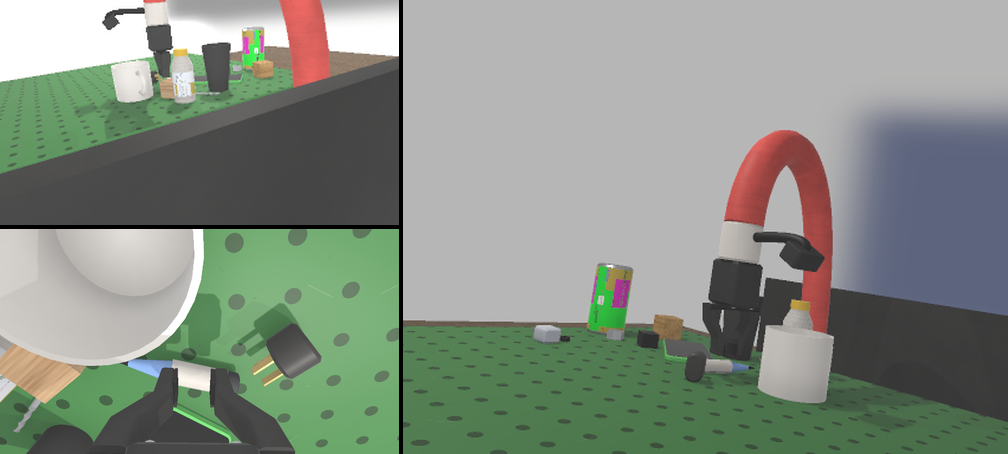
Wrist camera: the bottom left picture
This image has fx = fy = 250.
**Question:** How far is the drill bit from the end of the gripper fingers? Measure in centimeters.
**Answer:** Around 15.8 cm, I'd say.

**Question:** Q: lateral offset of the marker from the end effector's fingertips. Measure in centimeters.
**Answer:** Roughly 0.6 cm to the left.

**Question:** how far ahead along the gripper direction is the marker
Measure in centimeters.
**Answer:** Approx. 1.4 cm.

